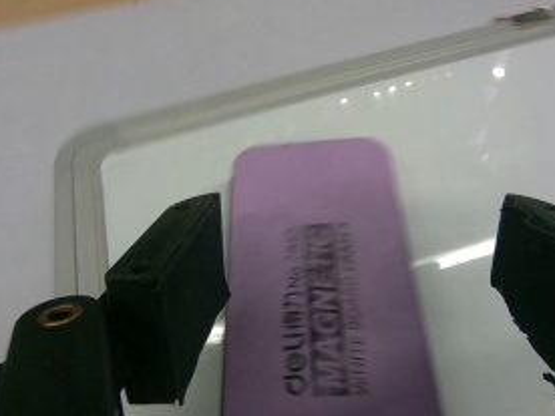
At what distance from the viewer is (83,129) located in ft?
0.69

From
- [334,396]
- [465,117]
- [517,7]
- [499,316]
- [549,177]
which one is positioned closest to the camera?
[334,396]

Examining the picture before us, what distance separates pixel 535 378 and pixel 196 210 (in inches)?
4.26

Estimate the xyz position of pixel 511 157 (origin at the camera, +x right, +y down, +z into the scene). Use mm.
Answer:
(92, -20, 163)

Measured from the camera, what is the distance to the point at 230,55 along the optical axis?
23.0cm

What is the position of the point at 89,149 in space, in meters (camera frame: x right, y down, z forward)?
(-0.076, -0.024, 0.187)

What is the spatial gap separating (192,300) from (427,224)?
0.325ft

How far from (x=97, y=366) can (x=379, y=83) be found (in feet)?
0.55

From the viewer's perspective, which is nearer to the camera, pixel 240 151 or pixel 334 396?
pixel 334 396

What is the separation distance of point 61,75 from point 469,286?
220 millimetres

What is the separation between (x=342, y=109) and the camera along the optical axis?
0.610ft

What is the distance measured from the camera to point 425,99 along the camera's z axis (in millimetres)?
184

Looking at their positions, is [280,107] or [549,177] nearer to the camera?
[549,177]

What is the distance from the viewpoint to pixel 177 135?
0.19m

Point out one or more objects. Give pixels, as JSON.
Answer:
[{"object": "purple eraser", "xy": [326, 300]}]

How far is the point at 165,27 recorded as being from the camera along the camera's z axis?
0.25 m

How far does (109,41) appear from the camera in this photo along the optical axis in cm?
24.8

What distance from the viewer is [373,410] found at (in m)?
0.09
